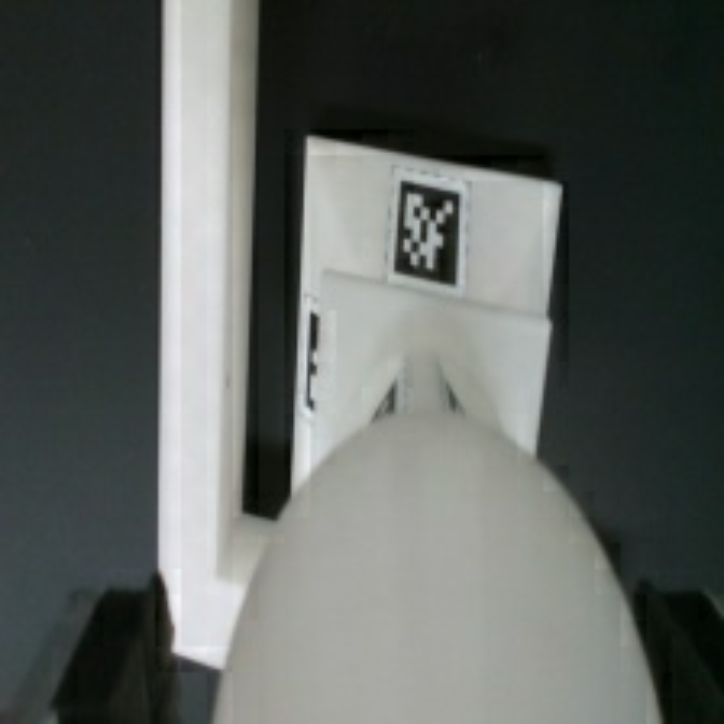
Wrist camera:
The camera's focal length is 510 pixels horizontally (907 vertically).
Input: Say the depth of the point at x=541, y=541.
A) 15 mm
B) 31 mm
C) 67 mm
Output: C
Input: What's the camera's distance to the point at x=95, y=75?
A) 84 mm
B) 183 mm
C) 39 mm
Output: B
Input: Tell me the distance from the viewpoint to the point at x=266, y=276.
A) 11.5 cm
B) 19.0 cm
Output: B
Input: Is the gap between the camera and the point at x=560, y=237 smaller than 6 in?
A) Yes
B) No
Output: B
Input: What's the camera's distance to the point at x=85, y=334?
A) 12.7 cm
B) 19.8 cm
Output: B
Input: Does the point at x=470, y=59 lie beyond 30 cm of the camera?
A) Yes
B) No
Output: B
